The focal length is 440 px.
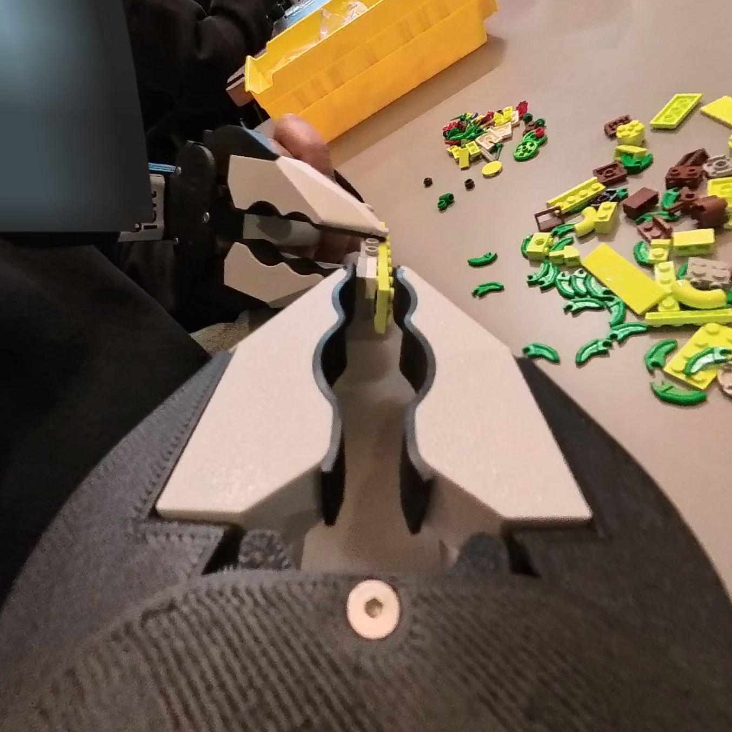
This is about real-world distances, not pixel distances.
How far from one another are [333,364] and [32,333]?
0.749 feet

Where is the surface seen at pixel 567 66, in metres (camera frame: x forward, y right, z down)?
(0.362, 0.186, -0.277)

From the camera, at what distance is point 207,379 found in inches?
3.52

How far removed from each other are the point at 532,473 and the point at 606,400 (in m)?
0.148

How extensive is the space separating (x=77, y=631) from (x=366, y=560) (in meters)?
0.170

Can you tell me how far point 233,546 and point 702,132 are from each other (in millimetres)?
338

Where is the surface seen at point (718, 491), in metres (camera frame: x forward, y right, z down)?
(0.161, 0.127, 0.044)

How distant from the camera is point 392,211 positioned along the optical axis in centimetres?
36.7

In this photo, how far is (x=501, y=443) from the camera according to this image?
7.6cm

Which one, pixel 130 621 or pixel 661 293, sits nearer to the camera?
pixel 130 621

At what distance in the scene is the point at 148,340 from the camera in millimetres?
308

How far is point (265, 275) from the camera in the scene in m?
0.204

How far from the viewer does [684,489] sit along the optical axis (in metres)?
0.167

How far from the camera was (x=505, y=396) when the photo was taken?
0.279 ft

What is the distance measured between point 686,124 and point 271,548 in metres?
0.347

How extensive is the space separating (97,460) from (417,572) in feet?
0.565

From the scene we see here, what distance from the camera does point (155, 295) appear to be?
1.244 ft

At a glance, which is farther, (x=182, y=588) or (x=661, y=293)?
(x=661, y=293)

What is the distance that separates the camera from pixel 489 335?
0.097m

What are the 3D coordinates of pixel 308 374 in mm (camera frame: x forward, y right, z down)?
(90, -11, 1)
